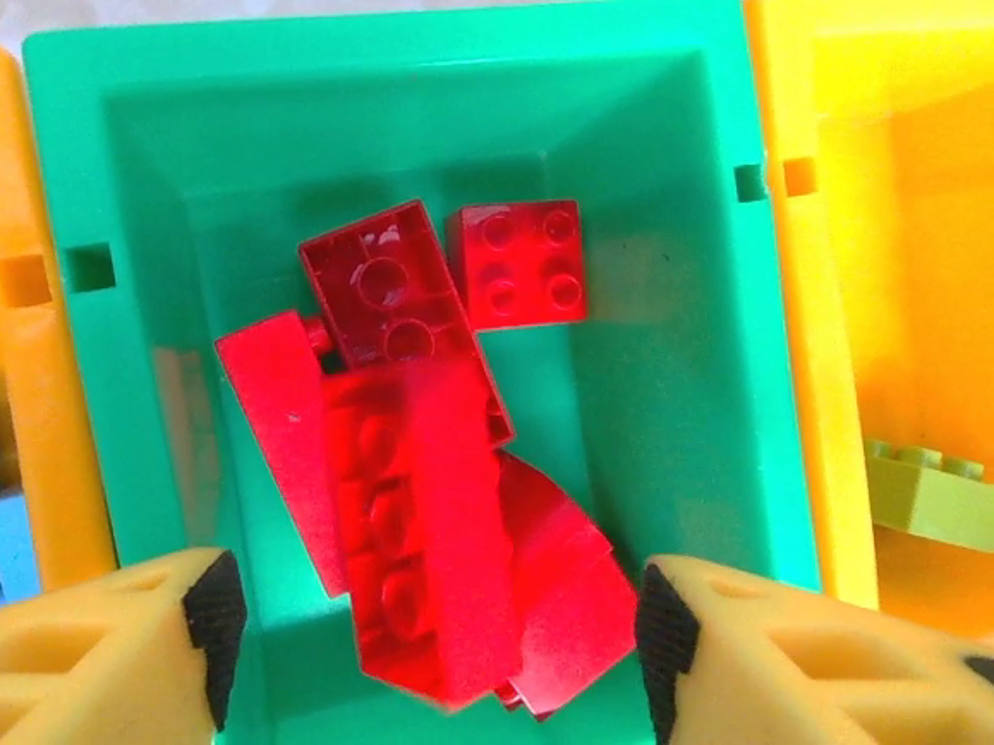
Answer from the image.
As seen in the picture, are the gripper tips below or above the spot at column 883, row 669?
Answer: above
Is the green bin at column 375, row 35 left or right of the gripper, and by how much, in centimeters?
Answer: left 1.0 cm
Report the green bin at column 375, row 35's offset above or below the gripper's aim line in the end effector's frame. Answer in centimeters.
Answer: up 6.8 cm
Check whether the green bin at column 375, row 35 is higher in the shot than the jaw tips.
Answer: yes
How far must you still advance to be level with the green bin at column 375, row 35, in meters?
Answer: 0.048 m
